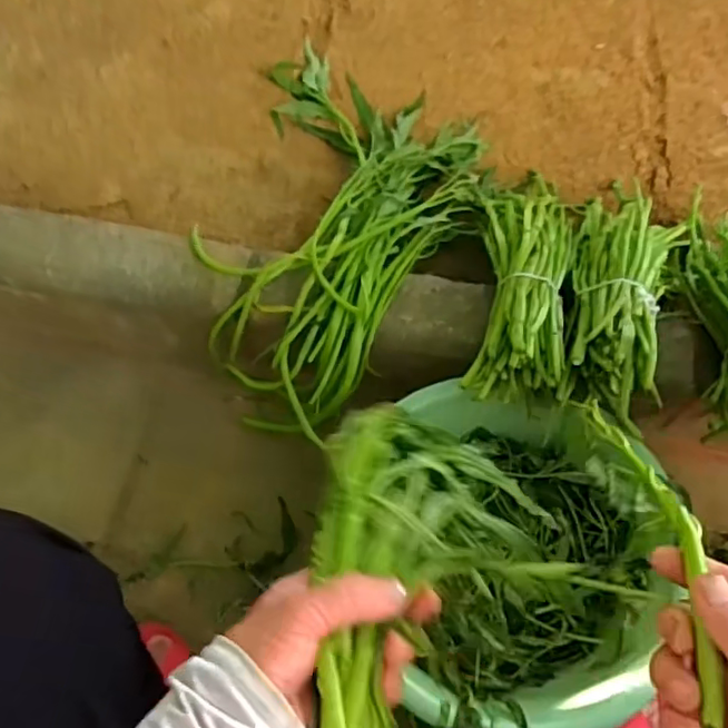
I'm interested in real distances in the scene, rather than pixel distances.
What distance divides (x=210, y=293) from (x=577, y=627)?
0.524 m

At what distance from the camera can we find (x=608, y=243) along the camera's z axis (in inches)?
27.94

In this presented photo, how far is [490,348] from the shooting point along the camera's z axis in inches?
25.97

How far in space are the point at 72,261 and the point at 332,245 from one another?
0.976ft

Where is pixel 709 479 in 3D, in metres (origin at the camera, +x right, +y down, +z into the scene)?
(0.419, 0.140, 0.801)

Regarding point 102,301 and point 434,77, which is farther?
point 434,77

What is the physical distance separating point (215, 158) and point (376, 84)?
0.265 m

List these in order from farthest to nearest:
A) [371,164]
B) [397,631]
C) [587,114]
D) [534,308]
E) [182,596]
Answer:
1. [587,114]
2. [371,164]
3. [182,596]
4. [534,308]
5. [397,631]

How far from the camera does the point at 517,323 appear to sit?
646mm

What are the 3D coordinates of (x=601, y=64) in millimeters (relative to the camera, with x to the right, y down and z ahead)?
(360, -455, 1001)

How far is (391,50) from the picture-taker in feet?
3.311

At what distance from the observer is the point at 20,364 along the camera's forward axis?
853 millimetres

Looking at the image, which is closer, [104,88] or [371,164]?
[371,164]

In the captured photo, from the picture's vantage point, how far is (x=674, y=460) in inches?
32.52

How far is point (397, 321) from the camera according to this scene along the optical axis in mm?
725

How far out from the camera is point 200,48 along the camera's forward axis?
3.335ft

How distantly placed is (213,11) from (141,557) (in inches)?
32.99

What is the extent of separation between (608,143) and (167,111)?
2.069 feet

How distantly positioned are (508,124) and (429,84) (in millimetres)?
134

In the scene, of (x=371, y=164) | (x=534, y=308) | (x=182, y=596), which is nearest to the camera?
(x=534, y=308)

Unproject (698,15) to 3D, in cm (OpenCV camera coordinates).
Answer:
(53.1, -55.4, 104.8)

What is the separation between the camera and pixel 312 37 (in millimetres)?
1022

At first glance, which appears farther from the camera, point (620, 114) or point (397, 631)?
point (620, 114)
